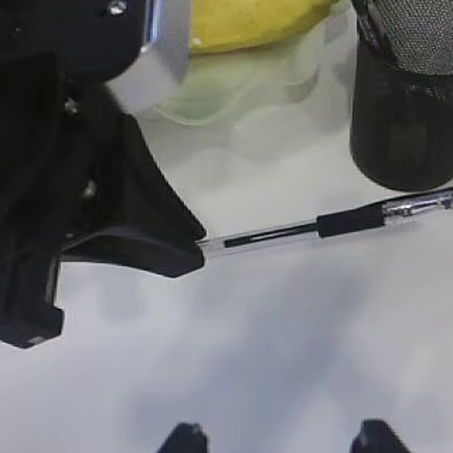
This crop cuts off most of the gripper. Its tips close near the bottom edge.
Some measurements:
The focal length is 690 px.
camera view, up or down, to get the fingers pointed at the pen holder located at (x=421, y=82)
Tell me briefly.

Move up in the image.

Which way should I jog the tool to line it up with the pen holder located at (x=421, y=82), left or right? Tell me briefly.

Going by the photo, right.

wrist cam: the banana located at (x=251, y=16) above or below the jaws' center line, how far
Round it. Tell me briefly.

Approximately 5 centimetres up.

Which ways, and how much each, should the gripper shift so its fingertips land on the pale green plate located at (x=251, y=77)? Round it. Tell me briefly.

I'd say 1 centimetre left, 1 centimetre up and 43 centimetres forward.

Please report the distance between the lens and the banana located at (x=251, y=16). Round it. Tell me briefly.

Around 48 centimetres.

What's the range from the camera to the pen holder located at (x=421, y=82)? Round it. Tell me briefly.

Somewhere near 37 centimetres.

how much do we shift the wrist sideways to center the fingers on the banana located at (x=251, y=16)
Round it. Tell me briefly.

About 1 centimetre left, I think.

